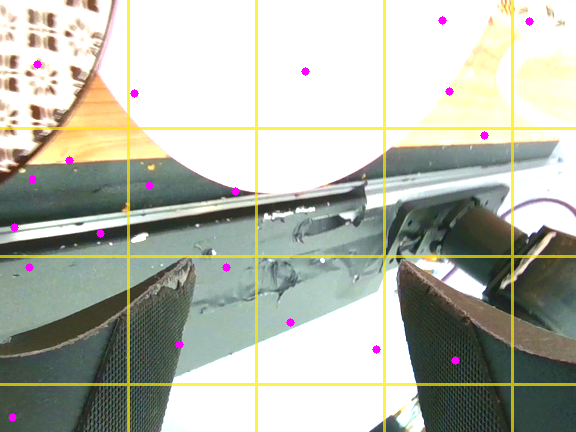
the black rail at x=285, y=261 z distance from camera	25.6 centimetres
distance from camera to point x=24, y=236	15.5 centimetres
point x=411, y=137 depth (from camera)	27.1 centimetres
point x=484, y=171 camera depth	40.8 centimetres
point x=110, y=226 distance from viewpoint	17.4 centimetres
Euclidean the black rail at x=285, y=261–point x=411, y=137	12.3 centimetres
